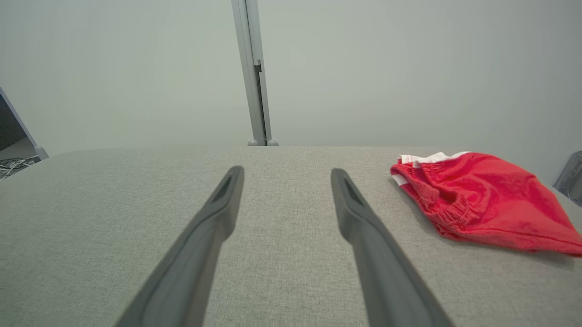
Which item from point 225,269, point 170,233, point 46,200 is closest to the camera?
point 225,269

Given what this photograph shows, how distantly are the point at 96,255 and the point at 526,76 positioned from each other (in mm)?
963

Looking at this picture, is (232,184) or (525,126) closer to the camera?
(232,184)

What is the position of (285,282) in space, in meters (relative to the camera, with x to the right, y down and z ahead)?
(-0.004, 0.116, 0.208)

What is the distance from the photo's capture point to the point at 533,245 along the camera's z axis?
0.204m

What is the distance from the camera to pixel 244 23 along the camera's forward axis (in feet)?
1.971

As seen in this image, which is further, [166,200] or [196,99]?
[196,99]

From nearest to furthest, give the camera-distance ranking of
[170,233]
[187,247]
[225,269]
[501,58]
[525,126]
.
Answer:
[187,247] < [225,269] < [170,233] < [501,58] < [525,126]

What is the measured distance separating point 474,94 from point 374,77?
0.282 meters

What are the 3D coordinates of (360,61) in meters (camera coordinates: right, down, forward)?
(0.194, -0.268, 0.606)

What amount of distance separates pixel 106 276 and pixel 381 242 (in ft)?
0.934

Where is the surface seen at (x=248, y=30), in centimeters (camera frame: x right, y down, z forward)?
(-11.4, -35.9, 61.2)

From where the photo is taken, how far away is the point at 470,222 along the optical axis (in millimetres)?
221

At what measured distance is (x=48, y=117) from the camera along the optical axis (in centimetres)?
84.2

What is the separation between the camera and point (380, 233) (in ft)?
0.235

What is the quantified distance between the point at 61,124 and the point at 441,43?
1342 mm

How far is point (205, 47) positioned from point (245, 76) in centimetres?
13.8

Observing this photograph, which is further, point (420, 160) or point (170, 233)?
point (420, 160)

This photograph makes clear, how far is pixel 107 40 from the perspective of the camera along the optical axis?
2.170 feet

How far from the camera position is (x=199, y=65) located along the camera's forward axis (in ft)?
2.194

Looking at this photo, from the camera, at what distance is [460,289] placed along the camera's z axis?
19.1 cm

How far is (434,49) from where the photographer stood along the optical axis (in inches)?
22.13

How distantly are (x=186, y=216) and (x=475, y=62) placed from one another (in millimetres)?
754
